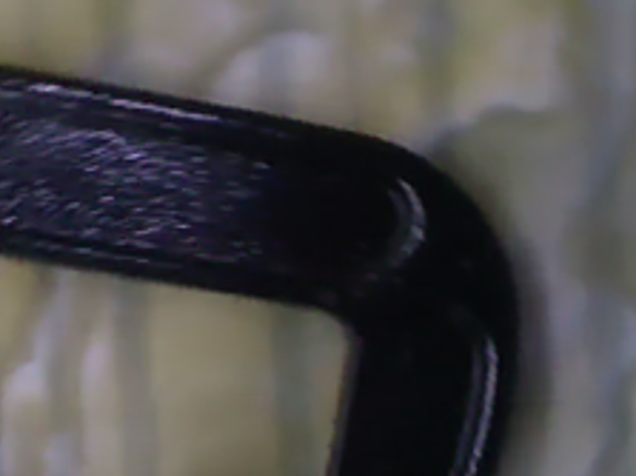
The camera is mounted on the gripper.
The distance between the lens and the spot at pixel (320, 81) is 324 mm.
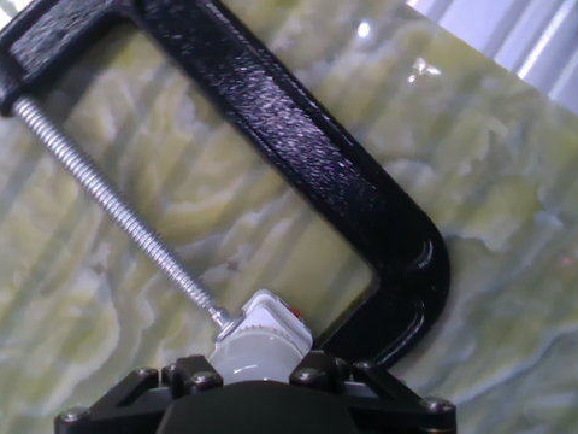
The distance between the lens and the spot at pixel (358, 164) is 316 mm.
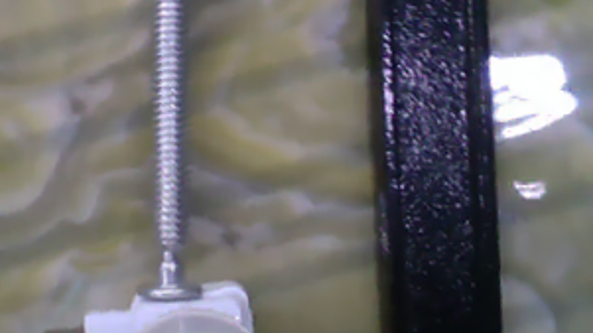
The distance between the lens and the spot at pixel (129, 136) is 353 mm.
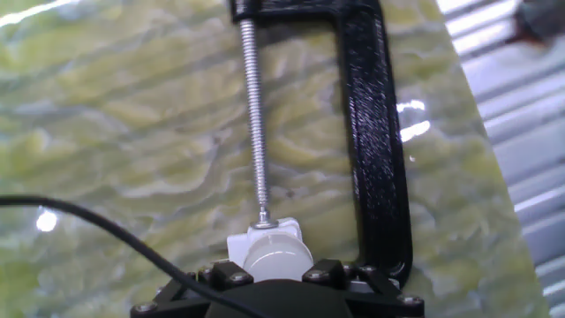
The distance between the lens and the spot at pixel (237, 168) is 354 mm.
